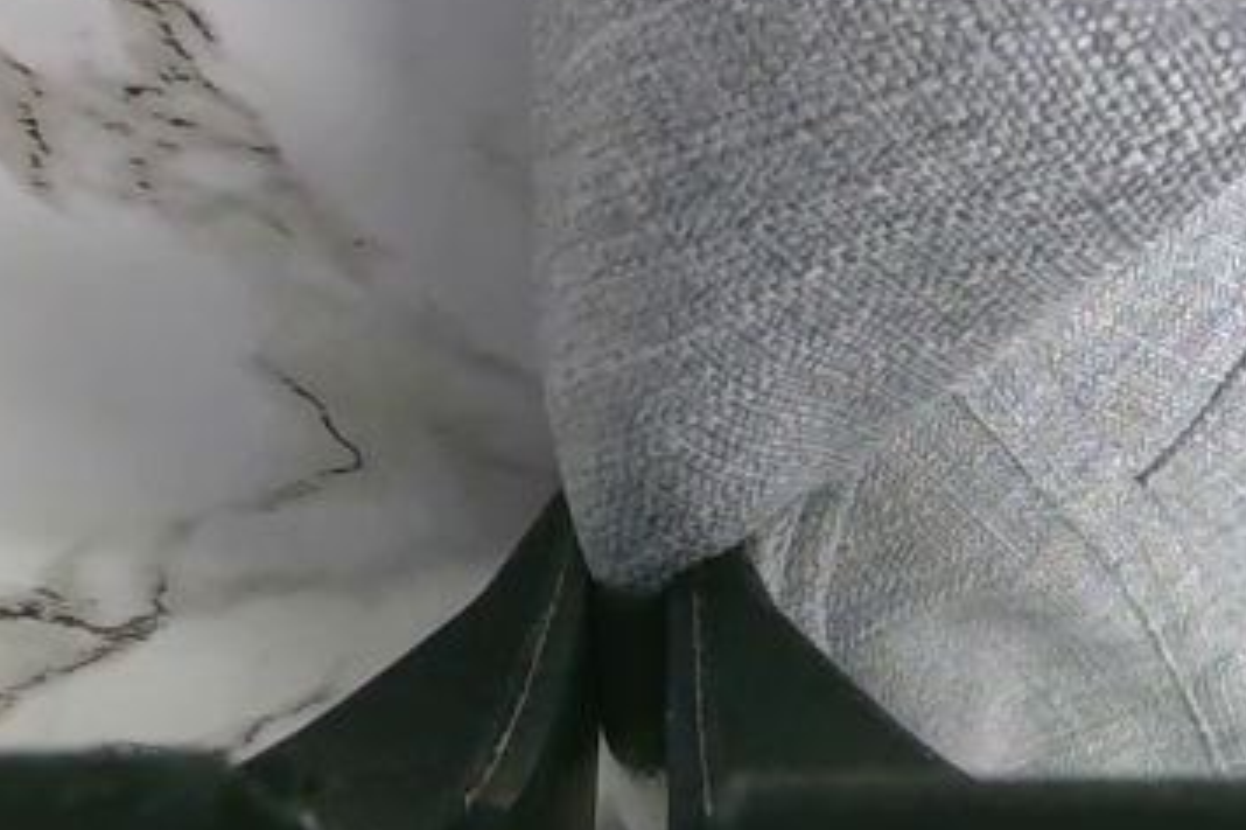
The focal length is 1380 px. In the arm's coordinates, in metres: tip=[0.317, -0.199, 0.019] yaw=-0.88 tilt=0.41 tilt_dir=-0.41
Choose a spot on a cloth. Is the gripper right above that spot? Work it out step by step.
Cloth: pixel (1174, 113)
Where the gripper would land: (624, 496)
Offset right in the image: about 0.030 m
Offset up in the image: about 0.060 m
Image right, in the arm's axes = (cos(yaw), sin(yaw)) = (cos(-0.88), sin(-0.88)) = (0.637, -0.771)
Image up, in the arm's axes = (-sin(yaw), cos(yaw)) = (0.771, 0.637)
Move = offset right * image right + offset up * image up = 0.030 * (0.637, -0.771) + 0.060 * (0.771, 0.637) = (0.065, 0.015) m
Goal = tip + move = (0.317, -0.199) + (0.065, 0.015) = (0.382, -0.184) m
Length of the move = sqrt(0.065^2 + 0.015^2) = 0.067 m
Lined up (within 0.02 m)? 0.067 >= 0.02, so no
